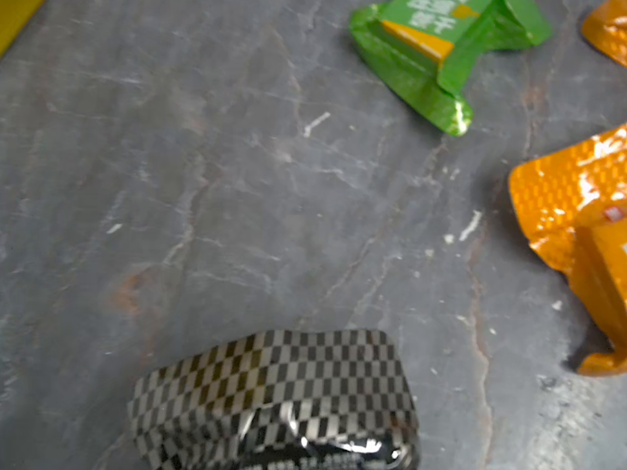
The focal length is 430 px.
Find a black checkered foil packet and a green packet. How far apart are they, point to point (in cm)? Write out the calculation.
Black checkered foil packet: pixel (276, 389), depth ≈ 9.2 cm
Green packet: pixel (454, 15), depth ≈ 16.6 cm
Difference across the image ≈ 13.5 cm
Depth difference = 16.6 - 9.2 = 7.4 cm
Distance = √(difference across the image² + depth difference²) = √(13.5² + 7.4²) = 15.4 cm
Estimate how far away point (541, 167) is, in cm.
15.7
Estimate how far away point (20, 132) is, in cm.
18.4
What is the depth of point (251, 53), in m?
0.190
